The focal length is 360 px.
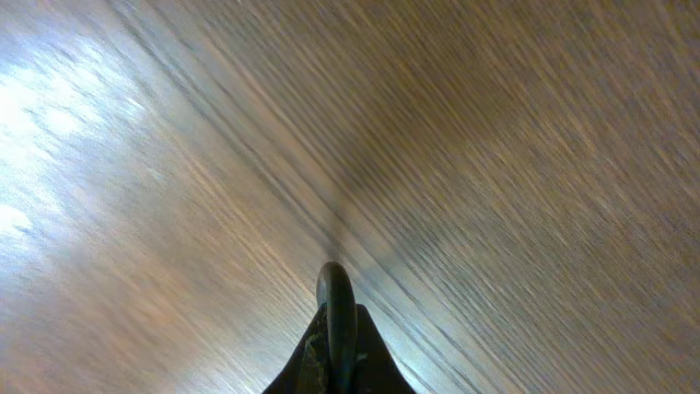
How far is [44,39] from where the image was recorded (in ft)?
0.395

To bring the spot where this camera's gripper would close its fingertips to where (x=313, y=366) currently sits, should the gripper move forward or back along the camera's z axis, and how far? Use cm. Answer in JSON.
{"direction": "back", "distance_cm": 3.3}

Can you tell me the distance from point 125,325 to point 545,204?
17.4cm

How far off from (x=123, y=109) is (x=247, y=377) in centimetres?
11.7

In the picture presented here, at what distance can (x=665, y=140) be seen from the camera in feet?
0.339

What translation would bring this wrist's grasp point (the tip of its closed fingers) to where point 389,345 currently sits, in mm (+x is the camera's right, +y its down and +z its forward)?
(16, 23, 42)

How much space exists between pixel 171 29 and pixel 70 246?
0.099 meters

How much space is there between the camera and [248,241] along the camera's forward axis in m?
0.132

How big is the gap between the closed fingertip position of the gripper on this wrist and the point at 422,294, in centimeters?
4.3

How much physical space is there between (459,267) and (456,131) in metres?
0.047

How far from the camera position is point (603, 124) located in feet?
0.343

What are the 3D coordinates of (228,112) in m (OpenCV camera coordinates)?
(-0.042, -0.029, 0.119)

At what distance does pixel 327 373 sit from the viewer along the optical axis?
60 millimetres

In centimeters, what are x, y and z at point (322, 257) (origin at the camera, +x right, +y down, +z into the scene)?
(-1.1, 2.2, 13.0)

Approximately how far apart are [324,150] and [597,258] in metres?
0.097

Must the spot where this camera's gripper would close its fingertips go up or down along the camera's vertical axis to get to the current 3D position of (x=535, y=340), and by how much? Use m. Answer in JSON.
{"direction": "down", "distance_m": 0.018}

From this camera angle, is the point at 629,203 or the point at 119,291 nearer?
the point at 629,203

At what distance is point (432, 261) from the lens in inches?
4.90

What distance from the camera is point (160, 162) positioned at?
12.8 cm

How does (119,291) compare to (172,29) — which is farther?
(119,291)

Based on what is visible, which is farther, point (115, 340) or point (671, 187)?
point (115, 340)

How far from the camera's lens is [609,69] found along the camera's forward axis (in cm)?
10.0

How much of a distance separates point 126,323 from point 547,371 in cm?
17.2

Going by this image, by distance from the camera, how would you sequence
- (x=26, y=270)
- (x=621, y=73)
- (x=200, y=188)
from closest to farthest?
(x=621, y=73) → (x=200, y=188) → (x=26, y=270)

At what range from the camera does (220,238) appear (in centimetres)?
13.4

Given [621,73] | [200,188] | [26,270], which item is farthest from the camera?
[26,270]

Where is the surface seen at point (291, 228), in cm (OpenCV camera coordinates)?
(-2.2, 1.1, 12.8)
